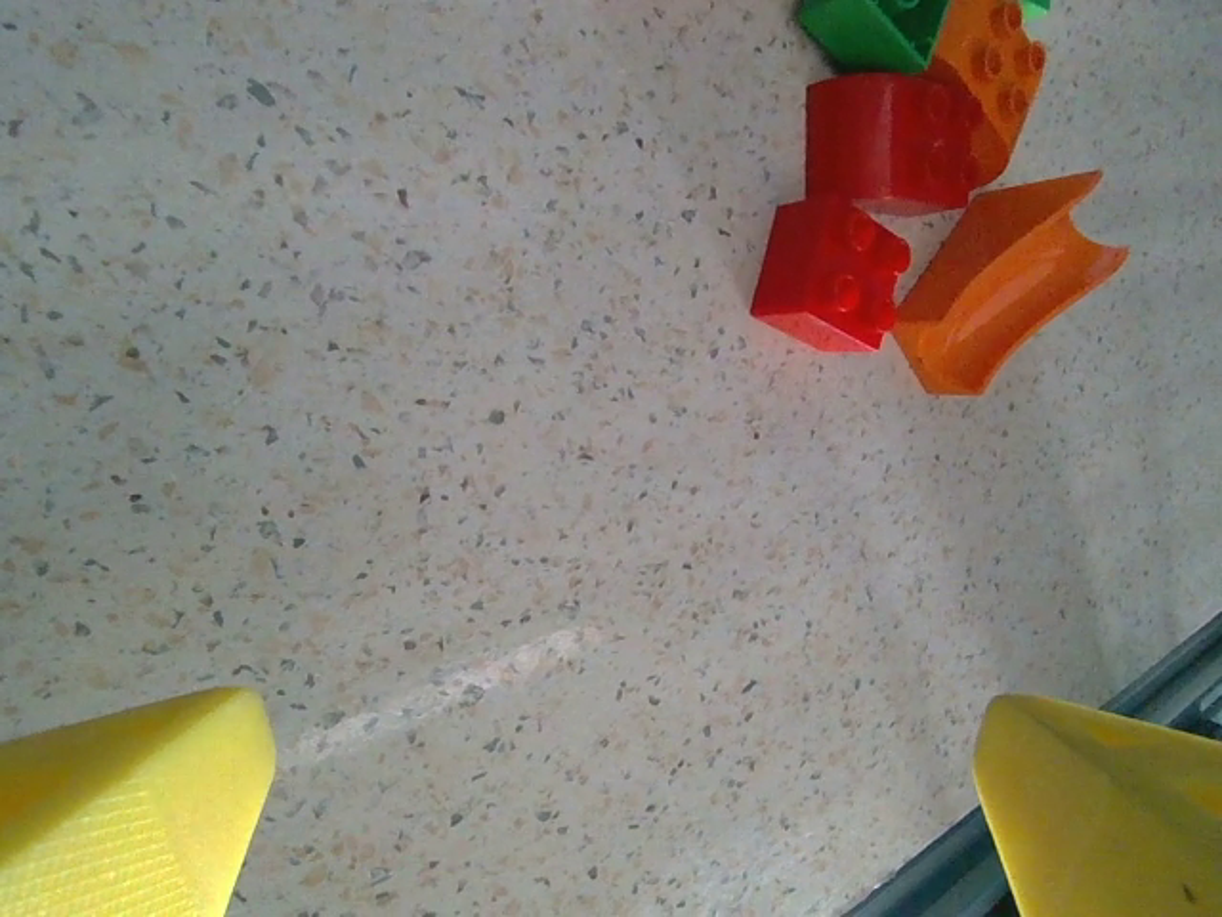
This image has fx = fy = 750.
<question>With columns numbered from the left edge, is the column shift that would bring the small red plastic brick at (833, 266) to the centre positive or negative?
(A) negative
(B) positive</question>
<answer>(A)</answer>
<question>Suppose the photo fades out column by column, beginning on the right. Is the studded orange lego at (986, 52) gone before the middle of the picture?
(A) no
(B) yes</question>
<answer>(B)</answer>
